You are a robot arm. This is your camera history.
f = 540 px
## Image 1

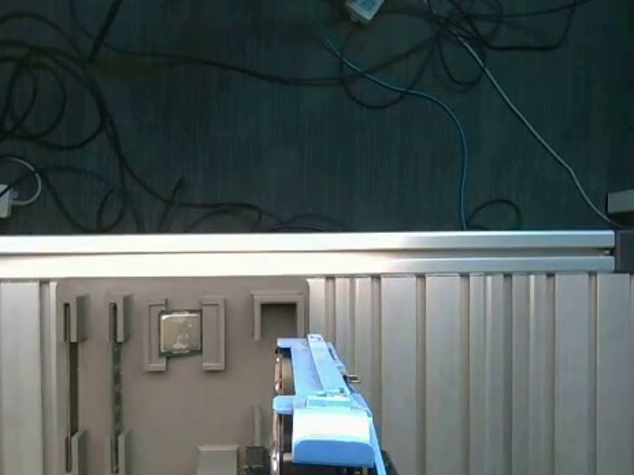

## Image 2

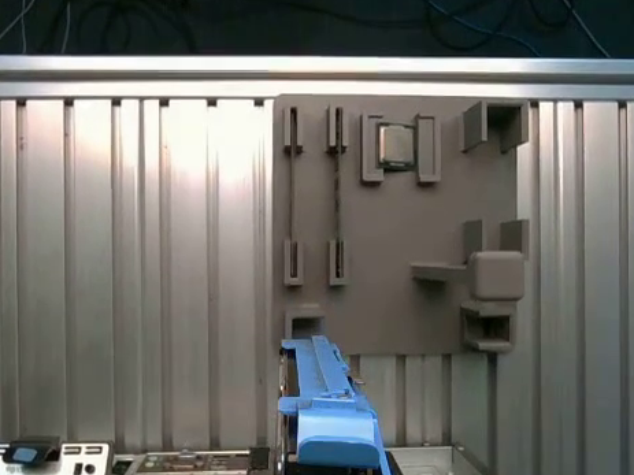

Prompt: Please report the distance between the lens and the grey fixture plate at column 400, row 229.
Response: About 46.2 cm

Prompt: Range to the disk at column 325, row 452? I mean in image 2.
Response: About 11.1 cm

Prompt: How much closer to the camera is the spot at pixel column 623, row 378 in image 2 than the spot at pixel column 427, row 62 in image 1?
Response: 87.9 cm

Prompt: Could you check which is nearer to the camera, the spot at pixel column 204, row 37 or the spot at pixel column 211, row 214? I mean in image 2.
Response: The spot at pixel column 211, row 214

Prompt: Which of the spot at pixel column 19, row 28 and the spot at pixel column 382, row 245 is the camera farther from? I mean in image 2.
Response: The spot at pixel column 19, row 28

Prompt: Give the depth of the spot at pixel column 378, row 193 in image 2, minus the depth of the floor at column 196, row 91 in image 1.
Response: -82.6 cm

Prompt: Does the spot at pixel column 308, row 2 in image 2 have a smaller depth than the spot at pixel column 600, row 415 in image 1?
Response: No

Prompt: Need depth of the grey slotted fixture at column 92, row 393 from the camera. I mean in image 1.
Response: About 42.9 cm

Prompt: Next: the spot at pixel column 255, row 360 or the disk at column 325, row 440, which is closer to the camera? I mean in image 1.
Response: The disk at column 325, row 440

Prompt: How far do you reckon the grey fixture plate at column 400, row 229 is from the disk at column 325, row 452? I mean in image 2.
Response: About 36.0 cm

